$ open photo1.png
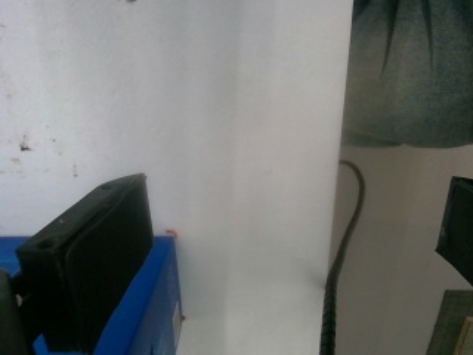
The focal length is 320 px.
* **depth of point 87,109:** 26.2 centimeters
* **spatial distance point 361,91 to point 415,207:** 79.5 centimeters
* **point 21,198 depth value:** 28.7 centimeters
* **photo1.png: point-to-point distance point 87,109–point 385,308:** 120.2 centimeters
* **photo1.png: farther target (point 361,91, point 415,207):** point 415,207
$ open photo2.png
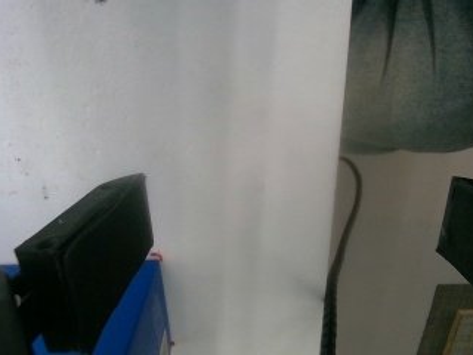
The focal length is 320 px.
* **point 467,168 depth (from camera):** 95.6 centimeters
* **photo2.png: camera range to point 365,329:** 115.7 centimeters
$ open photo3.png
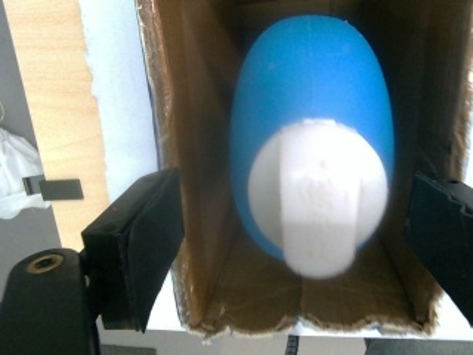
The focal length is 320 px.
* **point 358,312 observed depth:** 12.1 centimeters
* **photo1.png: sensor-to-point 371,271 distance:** 106.5 centimeters
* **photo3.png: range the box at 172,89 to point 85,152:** 24.9 centimeters
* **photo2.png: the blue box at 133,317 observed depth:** 21.5 centimeters
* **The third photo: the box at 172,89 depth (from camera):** 11.1 centimeters
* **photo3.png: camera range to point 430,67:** 10.5 centimeters
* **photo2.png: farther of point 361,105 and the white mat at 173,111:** point 361,105
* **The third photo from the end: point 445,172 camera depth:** 95.4 centimeters
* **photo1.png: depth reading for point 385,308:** 111.9 centimeters
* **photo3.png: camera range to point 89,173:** 33.1 centimeters
